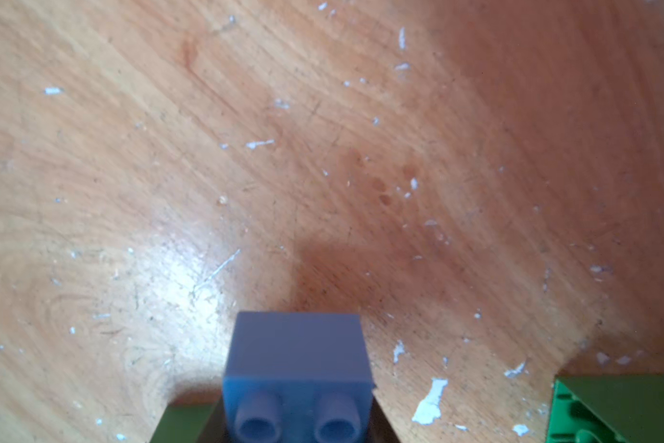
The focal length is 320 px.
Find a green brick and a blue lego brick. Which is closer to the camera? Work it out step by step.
Green brick: pixel (182, 423), depth ~ 11.3 cm
Blue lego brick: pixel (297, 380), depth ~ 6.9 cm
Compare the depths: 6.9 < 11.3
Closer: blue lego brick
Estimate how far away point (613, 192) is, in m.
0.106
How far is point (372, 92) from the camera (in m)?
0.100
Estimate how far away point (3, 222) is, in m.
0.107
